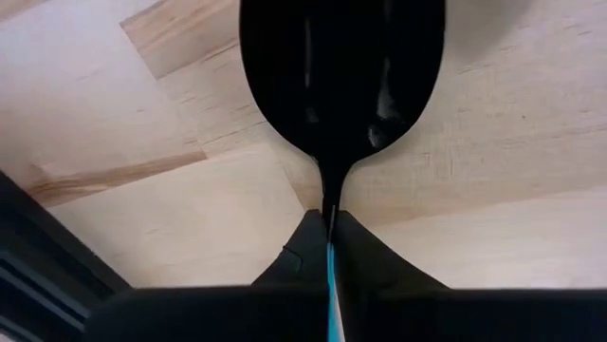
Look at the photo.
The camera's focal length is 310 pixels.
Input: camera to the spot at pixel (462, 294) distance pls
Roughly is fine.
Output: 0.04 m
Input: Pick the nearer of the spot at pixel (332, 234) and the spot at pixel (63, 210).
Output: The spot at pixel (332, 234)
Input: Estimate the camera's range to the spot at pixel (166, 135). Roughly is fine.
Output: 0.09 m
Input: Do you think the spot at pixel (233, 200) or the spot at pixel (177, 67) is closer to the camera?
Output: The spot at pixel (177, 67)
